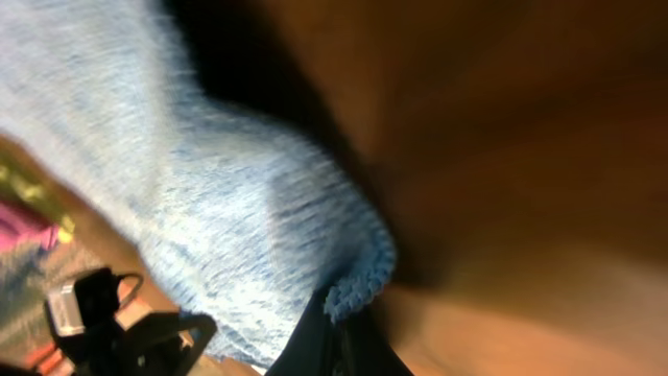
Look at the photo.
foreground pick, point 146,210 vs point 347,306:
point 347,306
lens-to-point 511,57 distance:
3.8 centimetres
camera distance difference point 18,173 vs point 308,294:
36.7 centimetres
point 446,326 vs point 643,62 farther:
point 446,326
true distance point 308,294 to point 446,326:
4.3 centimetres
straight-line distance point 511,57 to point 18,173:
63.6 centimetres
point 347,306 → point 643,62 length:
6.5 centimetres
